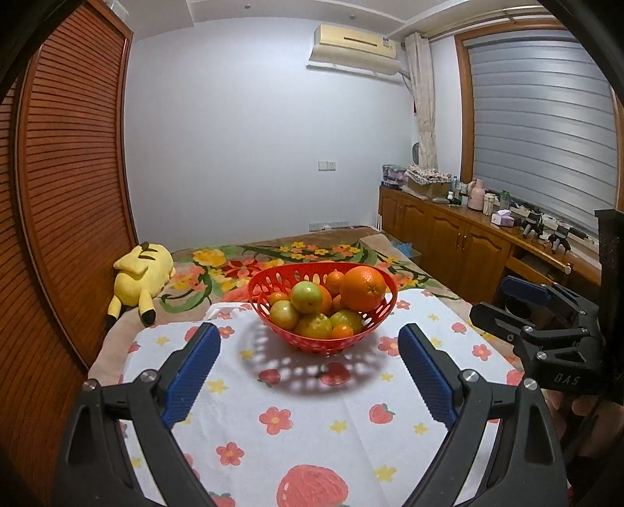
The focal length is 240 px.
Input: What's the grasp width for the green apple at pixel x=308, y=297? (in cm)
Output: Roughly 5.1 cm.
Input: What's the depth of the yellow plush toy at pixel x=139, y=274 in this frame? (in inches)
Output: Roughly 31.1 in.
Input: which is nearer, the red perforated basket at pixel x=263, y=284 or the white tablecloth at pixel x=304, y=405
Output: The white tablecloth.
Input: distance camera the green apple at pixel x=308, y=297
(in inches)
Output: Roughly 14.1 in.
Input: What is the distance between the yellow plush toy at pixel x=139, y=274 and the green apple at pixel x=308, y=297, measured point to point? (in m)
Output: Roughly 0.809 m.
